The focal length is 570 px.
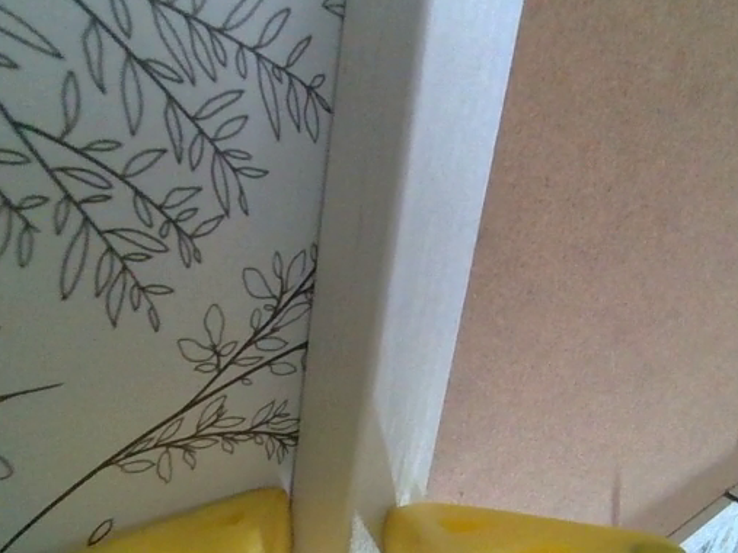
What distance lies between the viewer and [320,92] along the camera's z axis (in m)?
0.07

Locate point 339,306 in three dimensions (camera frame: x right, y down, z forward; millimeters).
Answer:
(-4, 4, 81)

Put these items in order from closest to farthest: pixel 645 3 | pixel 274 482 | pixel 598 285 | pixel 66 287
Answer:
pixel 66 287 → pixel 274 482 → pixel 645 3 → pixel 598 285

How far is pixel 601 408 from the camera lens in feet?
0.52

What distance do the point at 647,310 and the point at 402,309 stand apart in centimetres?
10.4

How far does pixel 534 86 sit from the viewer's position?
0.330 ft

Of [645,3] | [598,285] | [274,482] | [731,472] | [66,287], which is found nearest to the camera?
[66,287]

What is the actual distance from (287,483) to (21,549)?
1.49 inches

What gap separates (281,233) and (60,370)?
1.22 inches

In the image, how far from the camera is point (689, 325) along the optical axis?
176 mm

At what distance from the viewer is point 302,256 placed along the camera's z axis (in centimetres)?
7.9

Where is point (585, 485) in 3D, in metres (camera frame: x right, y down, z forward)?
(0.066, 0.063, 0.168)

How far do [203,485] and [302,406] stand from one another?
0.060 ft

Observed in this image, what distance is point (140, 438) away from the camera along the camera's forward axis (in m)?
0.07

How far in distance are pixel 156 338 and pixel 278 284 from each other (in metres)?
0.02

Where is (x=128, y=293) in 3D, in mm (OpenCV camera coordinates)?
(-28, 2, 66)

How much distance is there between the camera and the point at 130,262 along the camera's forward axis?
2.55 inches

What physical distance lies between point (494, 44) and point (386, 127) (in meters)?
0.02

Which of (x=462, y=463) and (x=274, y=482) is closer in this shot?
(x=274, y=482)

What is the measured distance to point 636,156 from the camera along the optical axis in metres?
0.13

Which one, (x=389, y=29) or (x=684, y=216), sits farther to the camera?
(x=684, y=216)

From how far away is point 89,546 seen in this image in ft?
0.24
